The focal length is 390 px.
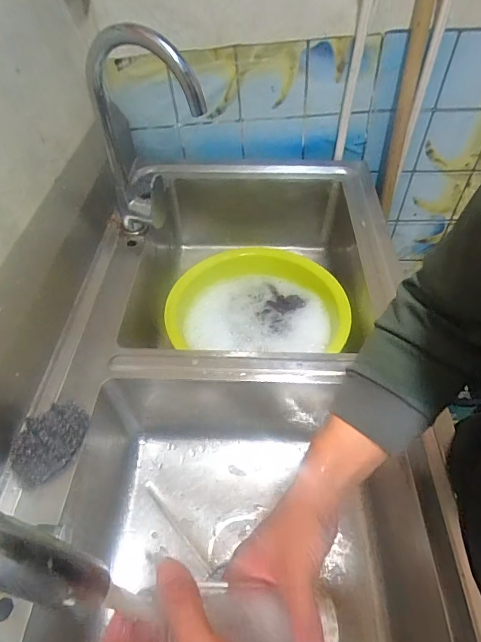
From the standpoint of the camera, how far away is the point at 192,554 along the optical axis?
1.932 feet

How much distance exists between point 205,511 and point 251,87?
0.818 meters

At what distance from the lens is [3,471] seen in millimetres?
457

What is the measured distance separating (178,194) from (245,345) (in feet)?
1.354

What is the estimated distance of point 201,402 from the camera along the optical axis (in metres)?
0.623

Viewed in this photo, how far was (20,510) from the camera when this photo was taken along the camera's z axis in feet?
1.477

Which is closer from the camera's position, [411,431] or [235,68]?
[411,431]

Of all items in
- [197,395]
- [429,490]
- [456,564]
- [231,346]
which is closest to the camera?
[456,564]

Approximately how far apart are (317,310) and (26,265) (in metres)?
0.541

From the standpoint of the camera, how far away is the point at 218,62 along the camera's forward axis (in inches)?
30.29

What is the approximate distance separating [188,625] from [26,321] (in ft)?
1.501

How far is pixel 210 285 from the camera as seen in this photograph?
0.855 metres

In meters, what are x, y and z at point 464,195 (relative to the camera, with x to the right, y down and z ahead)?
(0.572, -0.322, 0.994)

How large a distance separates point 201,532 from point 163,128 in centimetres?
82.9

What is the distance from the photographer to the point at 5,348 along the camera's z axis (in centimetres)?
50.9

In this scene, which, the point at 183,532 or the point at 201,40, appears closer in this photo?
the point at 183,532

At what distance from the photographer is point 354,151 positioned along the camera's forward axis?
2.996ft

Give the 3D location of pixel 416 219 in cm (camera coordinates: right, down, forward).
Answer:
(48.3, -27.8, 106.4)

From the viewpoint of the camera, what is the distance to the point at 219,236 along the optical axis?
1.015 metres

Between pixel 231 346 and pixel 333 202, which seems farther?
pixel 333 202

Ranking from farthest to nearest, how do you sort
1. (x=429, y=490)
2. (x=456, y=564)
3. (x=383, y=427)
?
(x=429, y=490)
(x=456, y=564)
(x=383, y=427)

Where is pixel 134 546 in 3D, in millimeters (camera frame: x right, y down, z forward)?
(-164, 348, 596)

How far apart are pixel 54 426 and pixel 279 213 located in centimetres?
70.2
